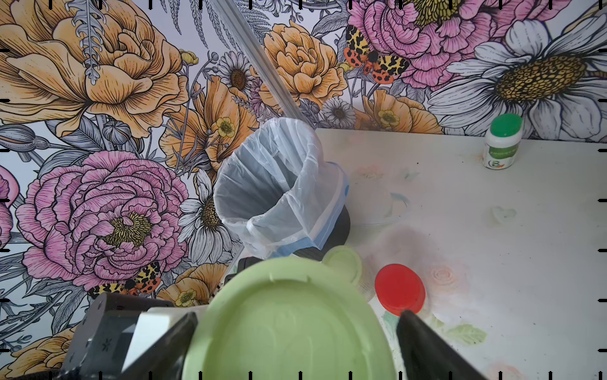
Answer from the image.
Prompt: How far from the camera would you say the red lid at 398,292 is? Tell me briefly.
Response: Around 12.6 inches.

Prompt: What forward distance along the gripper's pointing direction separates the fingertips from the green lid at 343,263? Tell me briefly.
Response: Around 9.1 inches to go.

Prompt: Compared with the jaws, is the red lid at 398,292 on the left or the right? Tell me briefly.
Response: From what I can see, right.

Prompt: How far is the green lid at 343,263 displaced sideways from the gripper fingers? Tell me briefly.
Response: From here, 3.2 inches right.

